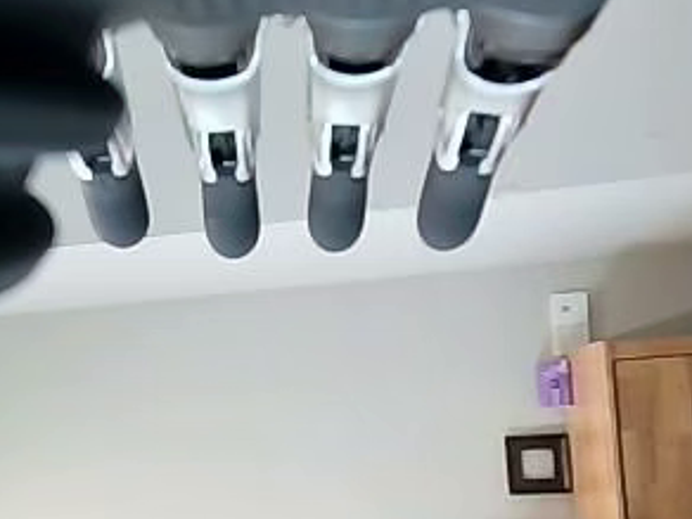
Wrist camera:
**Question:** Tell me the distance between the camera and the spot at pixel (223, 152). [metres]
**Answer:** Around 0.15 metres.

**Question:** Tell me the distance between the camera and the spot at pixel (10, 498). [metres]
**Answer:** Around 1.52 metres.

**Question:** Tell me the distance between the camera and the spot at pixel (420, 456). [metres]
**Answer:** Around 1.52 metres.

**Question:** Tell me the distance between the camera and the spot at pixel (603, 330). [metres]
**Answer:** Around 1.56 metres.

**Question:** Tell me the distance between the camera and the spot at pixel (131, 415). [metres]
**Answer:** Around 1.56 metres.

**Question:** Tell me the distance between the camera and the spot at pixel (472, 316). [metres]
**Answer:** Around 1.58 metres.

**Question:** I want to know how far the spot at pixel (10, 498) is from the spot at pixel (344, 228). [metres]
**Answer:** Around 1.63 metres.

**Question:** I'd like the distance from the camera to the spot at pixel (344, 228). [metres]
**Answer:** Around 0.17 metres.

